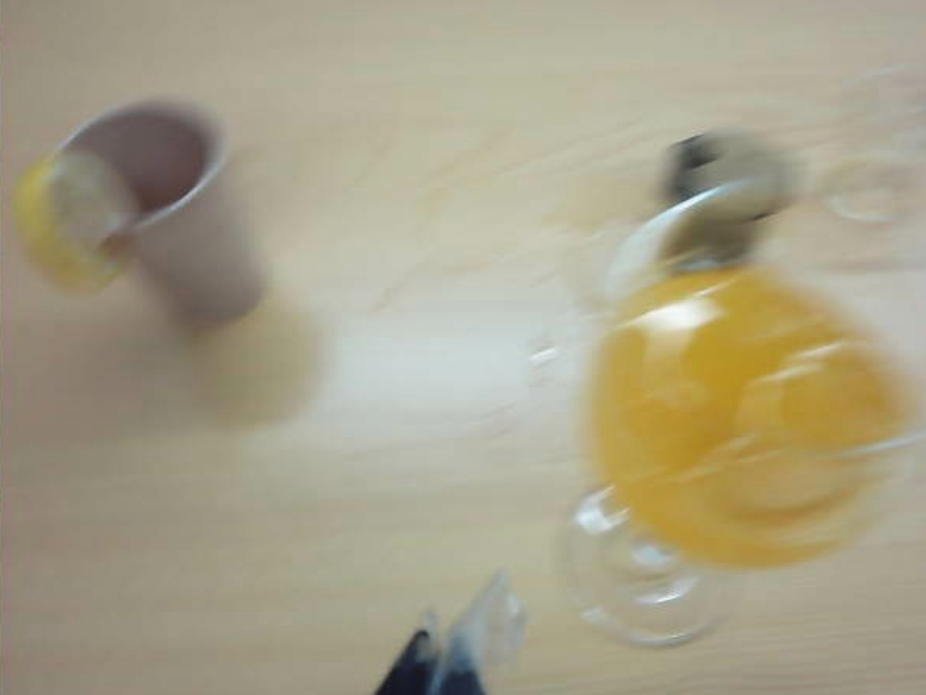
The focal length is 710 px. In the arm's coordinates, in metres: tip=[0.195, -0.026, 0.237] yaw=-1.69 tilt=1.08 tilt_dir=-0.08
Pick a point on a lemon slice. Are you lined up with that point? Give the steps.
Lemon slice: at (74, 203)
Where the gripper would land, going straight down: below the picture
Offset right in the picture ≈ -0.173 m
Offset up in the picture ≈ 0.191 m
Picture right, in the arm's axes = (cos(yaw), sin(yaw)) = (cos(-1.69), sin(-1.69)) = (-0.119, -0.993)
Picture up, in the arm's axes = (-sin(yaw), cos(yaw)) = (0.993, -0.119)
Move = offset right × picture right + offset up × picture up = -0.173 × (-0.119, -0.993) + 0.191 × (0.993, -0.119) = (0.210, 0.149) m
Goal = tip + move = (0.195, -0.026) + (0.210, 0.149) = (0.405, 0.123) m
Length of the move = √(0.210² + 0.149²) = 0.257 m
Lined up (within 0.02 m)? 0.257 ≥ 0.02, so no
